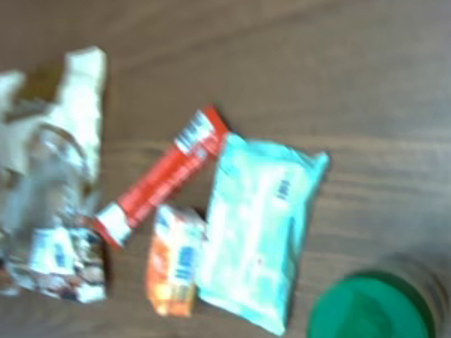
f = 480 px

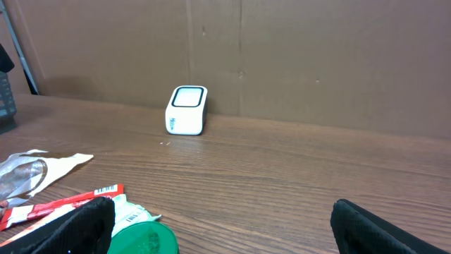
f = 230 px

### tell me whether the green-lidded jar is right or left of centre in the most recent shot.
Left

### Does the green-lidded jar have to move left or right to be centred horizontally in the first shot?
Left

